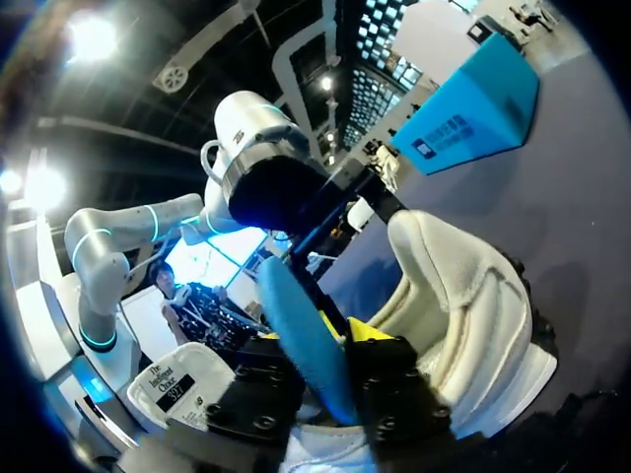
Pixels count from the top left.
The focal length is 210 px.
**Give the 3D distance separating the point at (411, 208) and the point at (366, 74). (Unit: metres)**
7.662 m

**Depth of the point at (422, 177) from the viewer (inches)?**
21.4 in

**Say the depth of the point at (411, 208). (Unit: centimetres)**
46.6 cm

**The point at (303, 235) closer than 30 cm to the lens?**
Yes

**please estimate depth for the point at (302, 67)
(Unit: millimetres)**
4381 mm

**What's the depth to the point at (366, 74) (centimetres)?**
539.4 cm

